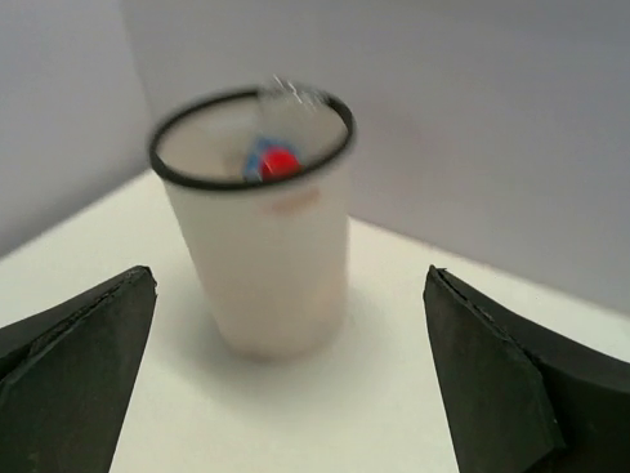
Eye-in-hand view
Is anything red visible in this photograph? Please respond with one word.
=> Yes
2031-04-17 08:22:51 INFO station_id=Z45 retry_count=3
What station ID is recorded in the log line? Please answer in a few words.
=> Z45
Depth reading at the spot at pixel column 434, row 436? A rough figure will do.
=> 48 centimetres.
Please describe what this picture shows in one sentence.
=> A white bin with a black rim stands on a pale surface, holding red and blue items, while two dark gripper fingers extend into view from the lower corners.
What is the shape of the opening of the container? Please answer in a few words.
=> Round, like a circle
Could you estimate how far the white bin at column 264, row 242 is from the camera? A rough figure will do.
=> 45 centimetres.
